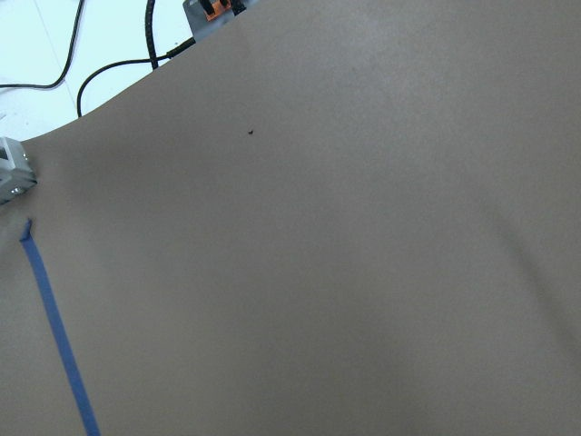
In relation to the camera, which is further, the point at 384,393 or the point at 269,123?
the point at 269,123

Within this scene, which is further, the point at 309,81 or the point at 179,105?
the point at 179,105

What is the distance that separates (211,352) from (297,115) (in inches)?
6.40

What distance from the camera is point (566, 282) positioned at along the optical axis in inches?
8.83

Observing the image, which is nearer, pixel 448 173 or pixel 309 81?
pixel 448 173

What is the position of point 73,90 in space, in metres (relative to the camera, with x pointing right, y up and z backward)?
(-0.233, 0.135, -0.448)

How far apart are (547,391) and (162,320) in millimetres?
231

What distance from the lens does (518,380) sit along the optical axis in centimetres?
22.4

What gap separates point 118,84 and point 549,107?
38.6 centimetres

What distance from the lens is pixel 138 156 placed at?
0.981 ft

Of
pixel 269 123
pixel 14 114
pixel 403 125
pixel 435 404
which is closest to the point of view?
pixel 435 404

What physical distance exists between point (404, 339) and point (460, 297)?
0.130 ft

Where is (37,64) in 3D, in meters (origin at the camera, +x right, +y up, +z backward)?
(-0.282, 0.168, -0.464)

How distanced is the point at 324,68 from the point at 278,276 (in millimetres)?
137

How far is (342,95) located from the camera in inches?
10.54

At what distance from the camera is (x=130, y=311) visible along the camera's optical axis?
11.29 inches

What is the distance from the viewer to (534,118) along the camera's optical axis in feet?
0.780

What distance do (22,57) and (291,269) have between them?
42.6cm

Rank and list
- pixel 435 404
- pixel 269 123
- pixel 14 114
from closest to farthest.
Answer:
pixel 435 404 → pixel 269 123 → pixel 14 114

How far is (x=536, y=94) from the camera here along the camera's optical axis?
239 mm

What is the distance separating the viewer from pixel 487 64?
0.248 m

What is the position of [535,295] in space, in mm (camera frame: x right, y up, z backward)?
(132, -43, -227)

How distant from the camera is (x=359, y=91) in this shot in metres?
0.265
